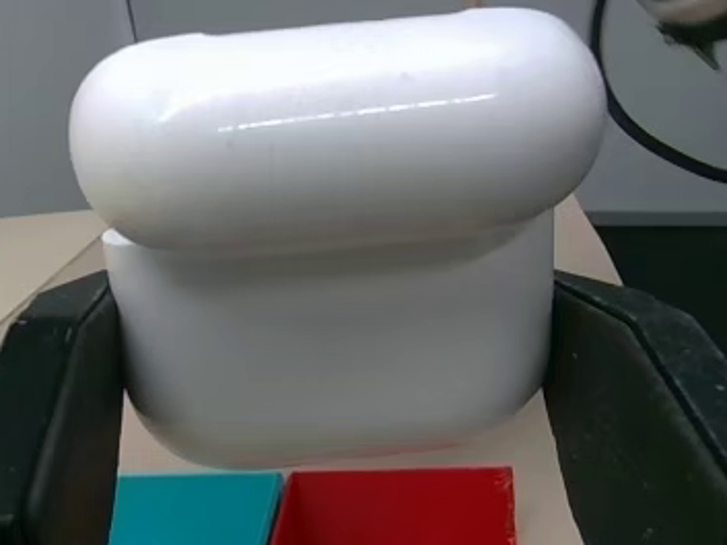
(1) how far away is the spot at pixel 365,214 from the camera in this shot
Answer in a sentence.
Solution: The spot at pixel 365,214 lies at roughly 7.6 cm from the camera.
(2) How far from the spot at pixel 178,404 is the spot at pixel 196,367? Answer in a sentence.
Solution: As the crow flies, the spot at pixel 196,367 to the spot at pixel 178,404 is 0.5 cm.
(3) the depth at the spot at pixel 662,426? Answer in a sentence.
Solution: From the look of it, the spot at pixel 662,426 is 7.2 cm from the camera.
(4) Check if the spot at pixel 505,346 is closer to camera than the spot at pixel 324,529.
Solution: Yes
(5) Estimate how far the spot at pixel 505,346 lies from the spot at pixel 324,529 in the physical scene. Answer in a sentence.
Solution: The spot at pixel 324,529 and the spot at pixel 505,346 sit about 20.7 cm from each other.
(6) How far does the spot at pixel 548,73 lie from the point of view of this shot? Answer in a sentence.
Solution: The scene depth at the spot at pixel 548,73 is 7.6 cm.
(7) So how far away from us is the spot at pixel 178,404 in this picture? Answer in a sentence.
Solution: Along the camera's viewing axis, the spot at pixel 178,404 is 8.9 cm out.
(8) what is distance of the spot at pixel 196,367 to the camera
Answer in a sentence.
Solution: The depth of the spot at pixel 196,367 is 8.8 cm.
